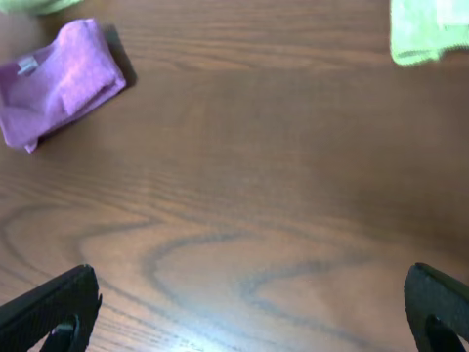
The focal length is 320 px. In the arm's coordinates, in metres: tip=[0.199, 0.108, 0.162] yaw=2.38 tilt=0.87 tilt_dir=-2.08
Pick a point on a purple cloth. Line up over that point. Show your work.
Purple cloth: pixel (52, 92)
Where the gripper would land: (309, 304)
Offset right in the picture ≈ -0.292 m
Offset up in the picture ≈ 0.238 m
Picture right, in the arm's axes = (cos(yaw), sin(yaw)) = (cos(2.38), sin(2.38)) = (-0.724, 0.690)
Picture up, in the arm's axes = (-sin(yaw), cos(yaw)) = (-0.690, -0.724)
Move = offset right * picture right + offset up * picture up = -0.292 * (-0.724, 0.690) + 0.238 * (-0.690, -0.724) = (0.047, -0.374) m
Target = tip + move = (0.199, 0.108) + (0.047, -0.374) = (0.246, -0.266) m
Distance to move = sqrt(0.047^2 + (-0.374)^2) = 0.377 m
Lined up before moving (within 0.02 m)? 0.377 >= 0.02, so no
